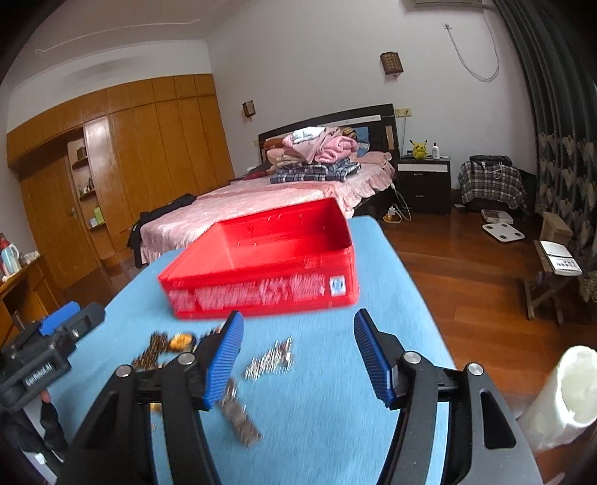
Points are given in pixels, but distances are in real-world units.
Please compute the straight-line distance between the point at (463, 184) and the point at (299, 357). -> 2.09 m
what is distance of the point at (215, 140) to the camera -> 3.36 m
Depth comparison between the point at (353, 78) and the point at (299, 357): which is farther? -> The point at (353, 78)
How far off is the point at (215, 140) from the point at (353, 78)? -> 2.47 m
